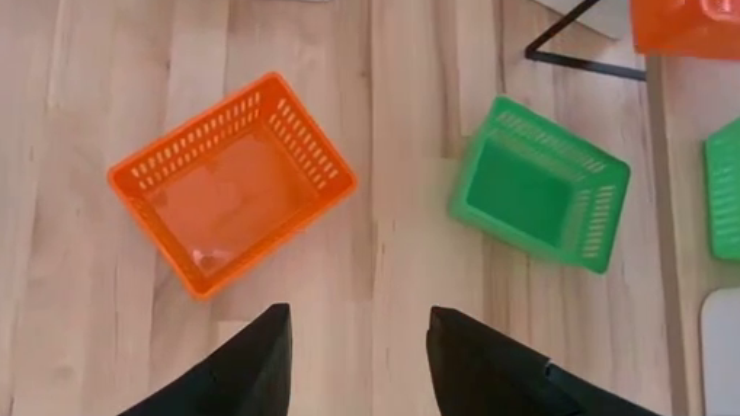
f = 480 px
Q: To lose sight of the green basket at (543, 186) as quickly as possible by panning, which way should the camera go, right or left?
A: Left.
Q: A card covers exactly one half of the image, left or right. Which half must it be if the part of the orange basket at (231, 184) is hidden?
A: Left.
